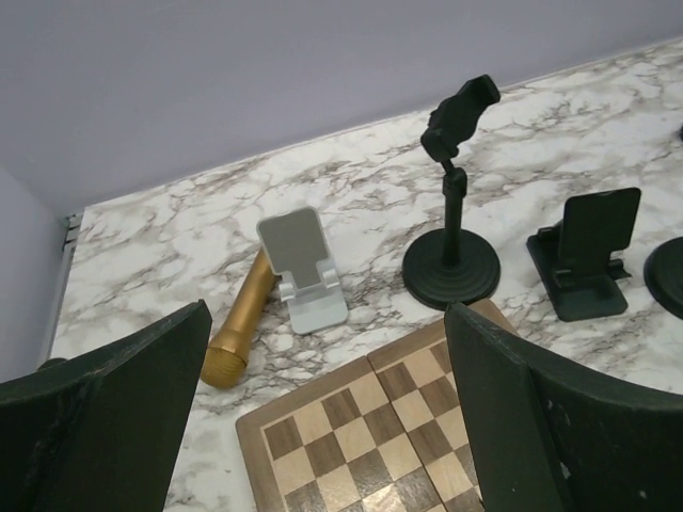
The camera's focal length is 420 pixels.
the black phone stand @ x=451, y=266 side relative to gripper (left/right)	Right.
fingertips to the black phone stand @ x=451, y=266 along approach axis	22.1 cm.
